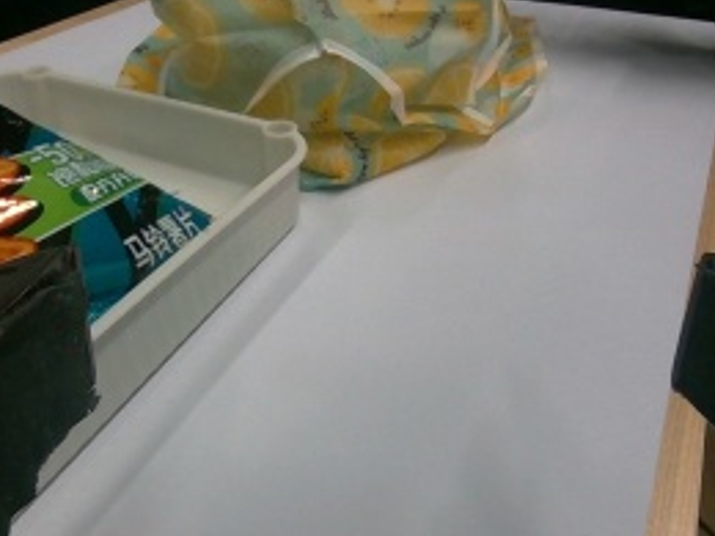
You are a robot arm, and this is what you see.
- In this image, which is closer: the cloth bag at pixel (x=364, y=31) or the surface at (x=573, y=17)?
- The cloth bag at pixel (x=364, y=31).
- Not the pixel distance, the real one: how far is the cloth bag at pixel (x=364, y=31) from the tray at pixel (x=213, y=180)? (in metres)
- 0.107 m.
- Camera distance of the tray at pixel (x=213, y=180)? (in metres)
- 0.308 m.
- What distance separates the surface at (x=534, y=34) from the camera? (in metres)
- 0.454 m.
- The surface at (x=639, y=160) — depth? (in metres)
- 0.346 m.
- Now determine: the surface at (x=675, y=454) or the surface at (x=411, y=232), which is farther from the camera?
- The surface at (x=411, y=232).
